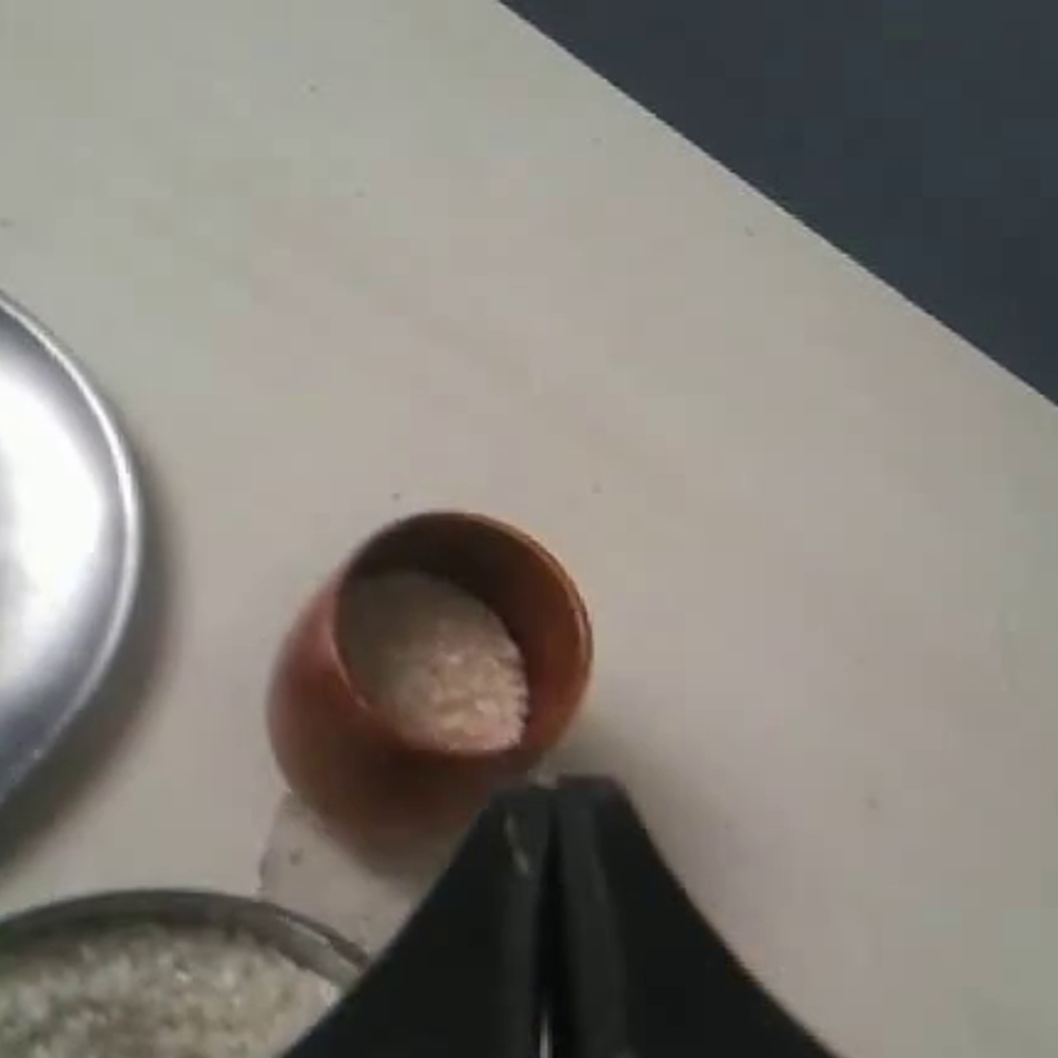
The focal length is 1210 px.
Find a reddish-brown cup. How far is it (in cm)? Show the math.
Location: (383, 787)
Opposite edges: (306, 796), (548, 553)
Size in pixels = sqrt((548 - 306)**2 + (796 - 553)**2) = 343 px
Physical size ~ 8.6 cm
Distance = focal length * physical size / size in pixels = 1210 * 8.6 / 343 = 30.3 cm
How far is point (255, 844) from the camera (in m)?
0.328
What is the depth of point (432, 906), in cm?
9.0
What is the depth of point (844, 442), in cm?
48.9
